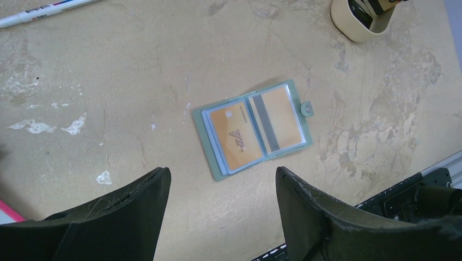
1. Is the grey-green folding card holder located at x=260, y=103 left or right of the robot hand?
right
2. Along the gripper's axis, how far is the gold card located at x=230, y=118 ahead of the jaws (centimeters)? Roughly is fine. Just the number.
16
3. If we only count the gripper's forward direction, how far is the grey-green folding card holder located at x=260, y=103 from the fingertips (centimeters)? Roughly is fine. Just the number.
18
